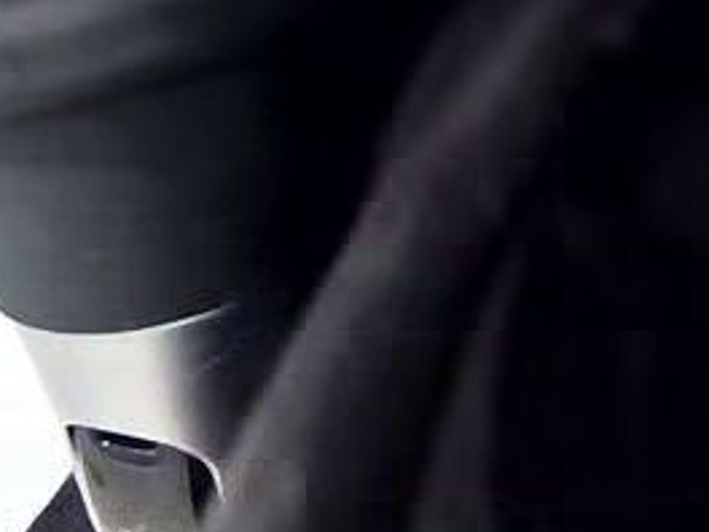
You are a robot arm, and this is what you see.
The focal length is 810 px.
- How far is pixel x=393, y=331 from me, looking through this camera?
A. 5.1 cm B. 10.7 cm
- A. 5.1 cm
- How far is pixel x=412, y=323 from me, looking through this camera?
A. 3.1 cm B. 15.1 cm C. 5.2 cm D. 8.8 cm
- C. 5.2 cm
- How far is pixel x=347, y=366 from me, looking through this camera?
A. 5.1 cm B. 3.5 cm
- A. 5.1 cm
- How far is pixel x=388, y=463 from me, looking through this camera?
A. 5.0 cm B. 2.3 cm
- A. 5.0 cm
